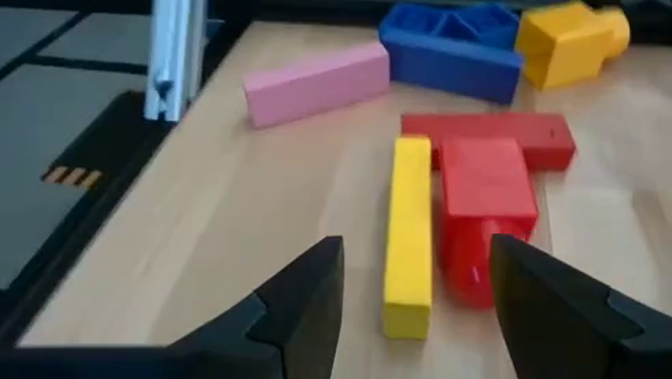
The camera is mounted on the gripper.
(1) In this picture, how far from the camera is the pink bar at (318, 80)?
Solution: 21.7 centimetres
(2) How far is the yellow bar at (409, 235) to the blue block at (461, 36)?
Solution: 14.4 centimetres
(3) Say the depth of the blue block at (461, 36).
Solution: 23.6 centimetres
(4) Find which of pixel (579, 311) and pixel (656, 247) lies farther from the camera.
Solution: pixel (656, 247)
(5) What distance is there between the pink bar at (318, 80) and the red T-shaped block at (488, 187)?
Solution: 10.8 centimetres
